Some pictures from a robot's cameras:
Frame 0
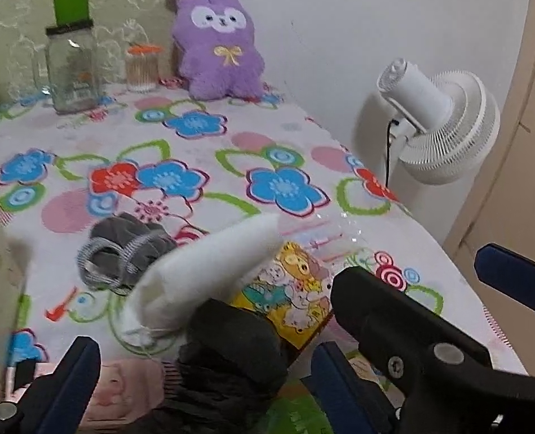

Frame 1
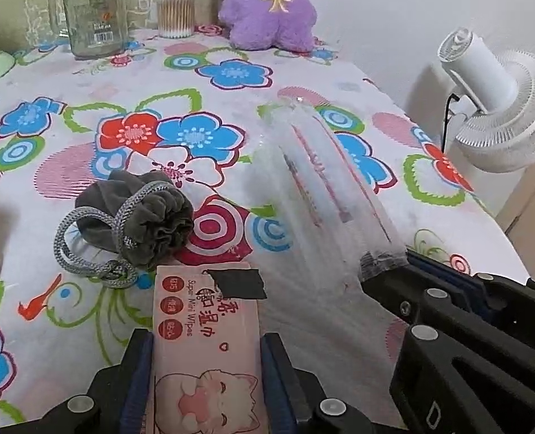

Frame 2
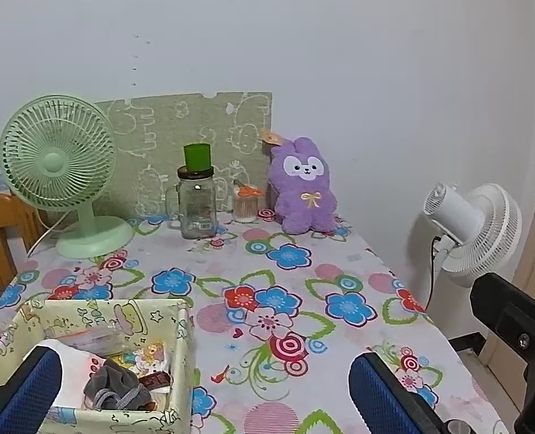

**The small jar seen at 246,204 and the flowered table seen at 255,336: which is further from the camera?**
The small jar

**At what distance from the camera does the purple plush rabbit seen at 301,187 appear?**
72.9 centimeters

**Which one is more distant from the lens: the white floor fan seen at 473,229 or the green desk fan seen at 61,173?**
The white floor fan

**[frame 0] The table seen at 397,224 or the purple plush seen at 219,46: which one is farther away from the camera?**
The purple plush

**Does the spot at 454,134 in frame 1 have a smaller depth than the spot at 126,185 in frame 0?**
No

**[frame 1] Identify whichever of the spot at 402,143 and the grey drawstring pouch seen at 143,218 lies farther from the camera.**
The spot at 402,143

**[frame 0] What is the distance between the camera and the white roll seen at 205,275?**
14.2 centimeters

